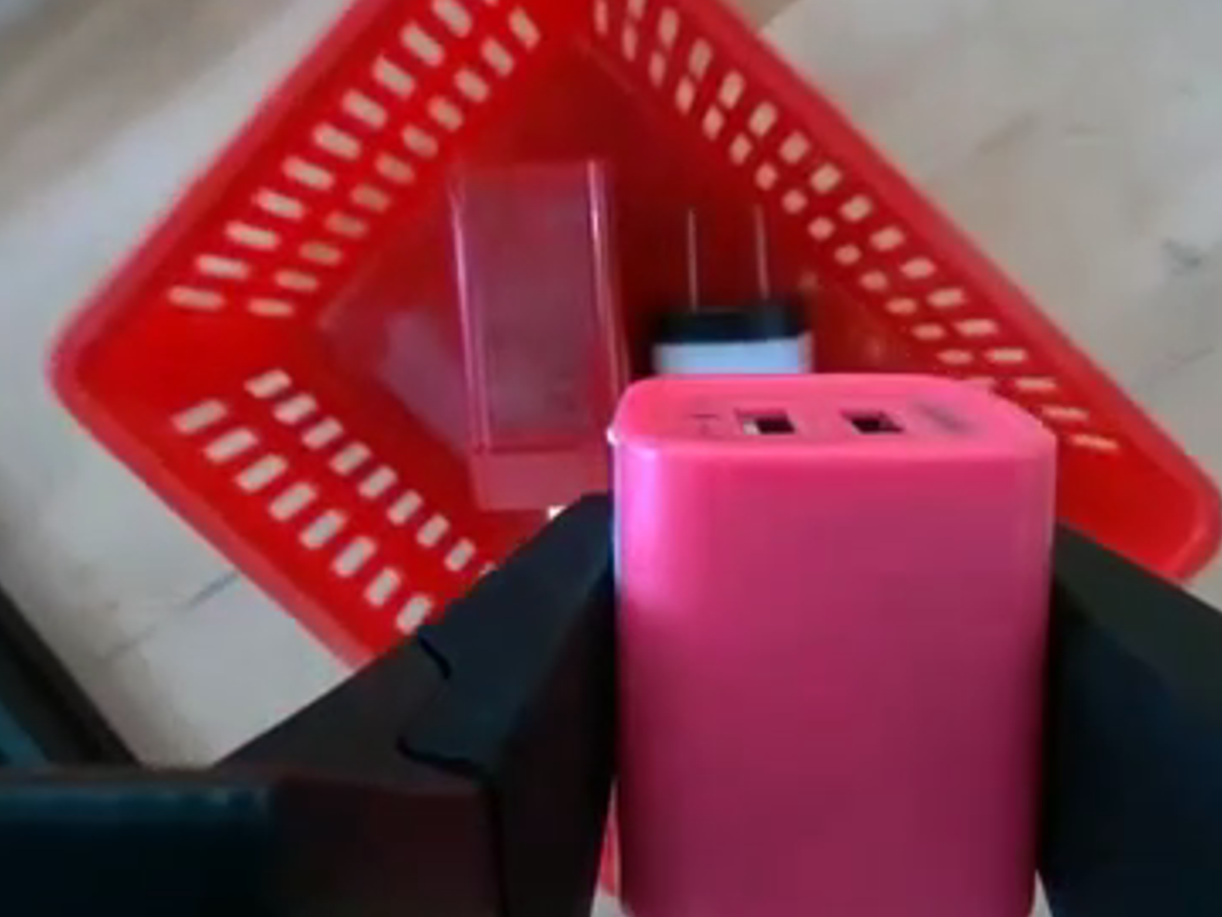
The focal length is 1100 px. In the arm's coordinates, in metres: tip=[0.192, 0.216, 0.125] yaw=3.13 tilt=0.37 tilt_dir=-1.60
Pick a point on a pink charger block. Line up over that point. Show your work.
Pink charger block: pixel (829, 646)
Spot straight below the gripper: (797, 567)
Gap right in the image: about 0.000 m
Gap up in the image: about -0.001 m
Image right, in the arm's axes = (cos(yaw), sin(yaw)) = (cos(3.13), sin(3.13)) = (-1.000, 0.012)
Image up, in the arm's axes = (-sin(yaw), cos(yaw)) = (-0.012, -1.000)
Move = gap right * image right + gap up * image up = 0.000 * (-1.000, 0.012) + (-0.001) * (-0.012, -1.000) = (0.000, 0.001) m
Target = tip + move = (0.192, 0.216) + (0.000, 0.001) = (0.192, 0.217) m
Distance to move = sqrt(0.000^2 + 0.001^2) = 0.001 m
Lined up already (within 0.02 m)? 0.001 < 0.02, so yes
